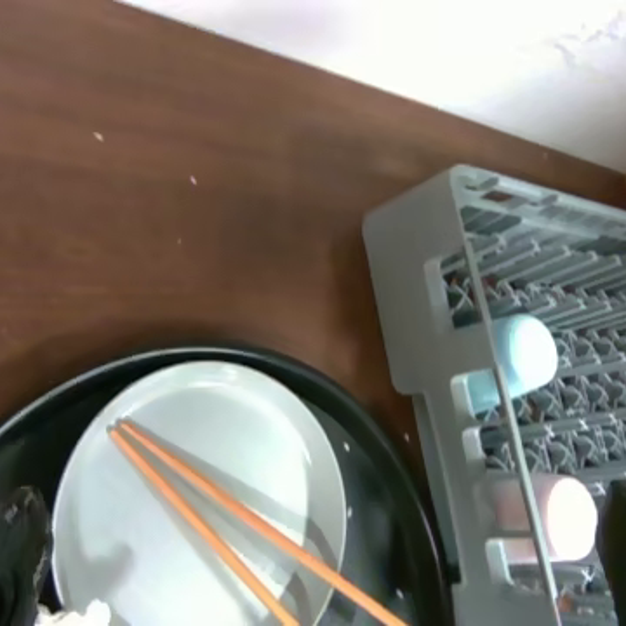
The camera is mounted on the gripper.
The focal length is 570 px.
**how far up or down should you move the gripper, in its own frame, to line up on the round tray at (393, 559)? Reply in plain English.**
About 11.0 inches down.

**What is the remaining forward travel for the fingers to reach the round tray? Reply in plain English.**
Close to 9.0 inches.

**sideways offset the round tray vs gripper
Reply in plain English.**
Just about 2.0 inches right.

